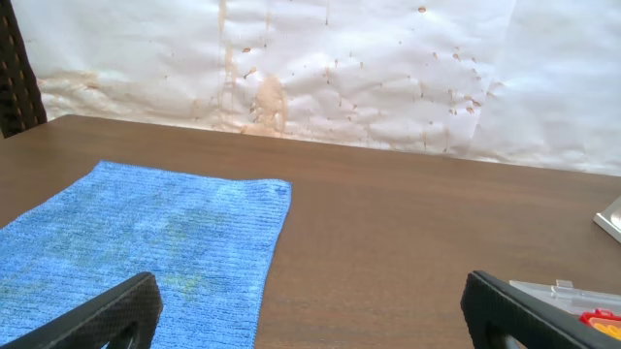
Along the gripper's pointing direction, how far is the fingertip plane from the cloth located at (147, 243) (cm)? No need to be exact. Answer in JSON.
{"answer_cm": 19}
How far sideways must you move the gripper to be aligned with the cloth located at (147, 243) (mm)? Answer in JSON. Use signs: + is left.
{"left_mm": 183}
